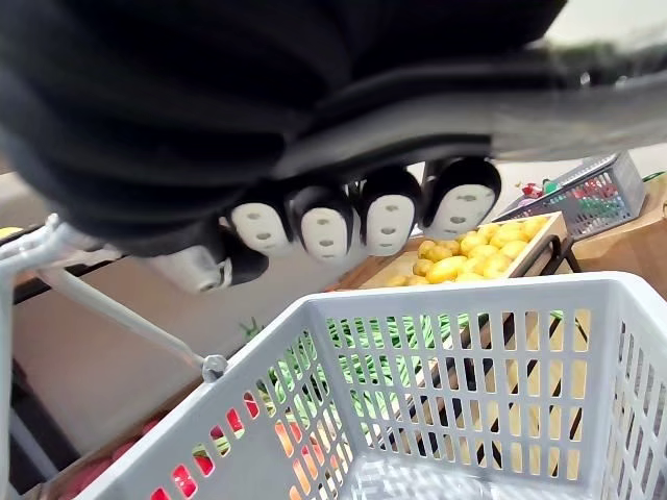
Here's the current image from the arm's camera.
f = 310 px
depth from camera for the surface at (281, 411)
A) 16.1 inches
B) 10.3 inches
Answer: B
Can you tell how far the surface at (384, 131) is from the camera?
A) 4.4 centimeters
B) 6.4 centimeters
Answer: B
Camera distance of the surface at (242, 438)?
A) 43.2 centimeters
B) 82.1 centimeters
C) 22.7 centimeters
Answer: C
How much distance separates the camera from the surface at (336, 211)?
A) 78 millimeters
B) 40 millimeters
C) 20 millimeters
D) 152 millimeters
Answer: A
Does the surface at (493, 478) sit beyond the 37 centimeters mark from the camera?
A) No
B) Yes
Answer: A
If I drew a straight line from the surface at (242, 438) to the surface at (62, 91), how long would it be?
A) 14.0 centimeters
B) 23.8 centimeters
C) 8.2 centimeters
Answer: B
